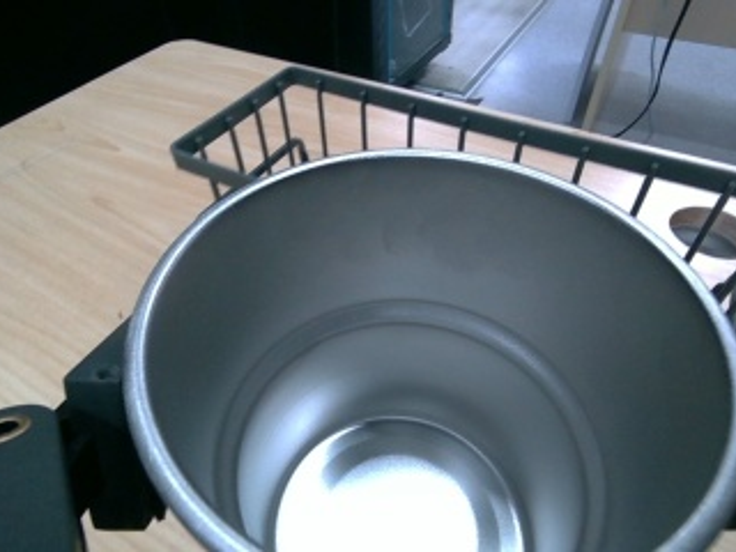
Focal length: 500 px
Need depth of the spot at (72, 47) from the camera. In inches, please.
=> Approximately 42.2 in.
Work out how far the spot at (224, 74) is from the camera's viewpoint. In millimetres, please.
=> Its depth is about 493 mm.
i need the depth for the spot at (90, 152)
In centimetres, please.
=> Its depth is about 40.5 cm.
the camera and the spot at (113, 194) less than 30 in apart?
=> Yes
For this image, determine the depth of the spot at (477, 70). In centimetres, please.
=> About 194.1 cm from the camera.
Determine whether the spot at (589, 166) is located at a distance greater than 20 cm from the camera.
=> Yes
